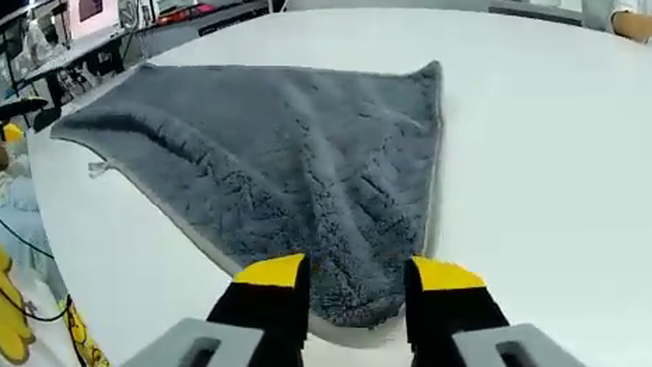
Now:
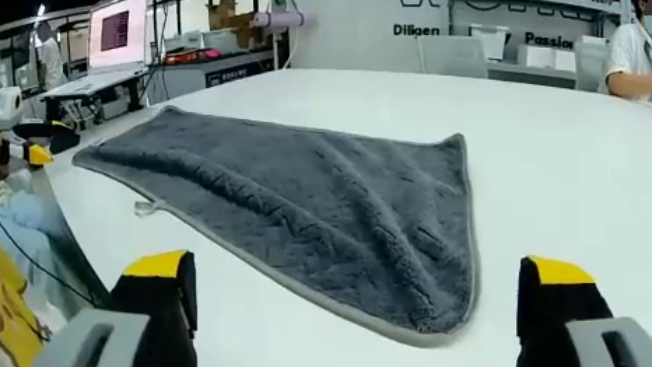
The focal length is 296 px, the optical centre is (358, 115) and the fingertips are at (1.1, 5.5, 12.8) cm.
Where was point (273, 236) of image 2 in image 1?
[198, 187]
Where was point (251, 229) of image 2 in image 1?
[180, 180]
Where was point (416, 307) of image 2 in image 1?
[328, 290]
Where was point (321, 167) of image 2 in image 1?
[271, 106]
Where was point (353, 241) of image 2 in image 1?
[279, 192]
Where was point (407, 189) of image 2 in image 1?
[360, 126]
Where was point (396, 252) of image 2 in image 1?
[320, 209]
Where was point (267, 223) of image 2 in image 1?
[197, 173]
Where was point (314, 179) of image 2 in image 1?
[259, 121]
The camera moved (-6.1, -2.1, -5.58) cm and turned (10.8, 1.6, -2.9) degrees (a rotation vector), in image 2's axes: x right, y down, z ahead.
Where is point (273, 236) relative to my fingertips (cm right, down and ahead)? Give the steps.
Match in image 1: (198, 187)
Lens distortion: too large to triangulate
Depth ≈ 24.8 cm
Right of the camera ≈ -7.8 cm
Down from the camera ≈ 11.1 cm
Offset = (right, down, depth) - fingertips = (-7.8, 11.1, 24.8) - (1.1, 5.5, 12.8) = (-8.9, 5.6, 12.0) cm
Between the fingers? no
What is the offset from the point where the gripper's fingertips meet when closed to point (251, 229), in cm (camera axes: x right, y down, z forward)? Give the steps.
Match in image 1: (180, 180)
Lens distortion: too large to triangulate
Depth ≈ 25.6 cm
Right of the camera ≈ -10.3 cm
Down from the camera ≈ 10.9 cm
Offset = (right, down, depth) - fingertips = (-10.3, 10.9, 25.6) - (1.1, 5.5, 12.8) = (-11.4, 5.4, 12.8) cm
Between the fingers? no
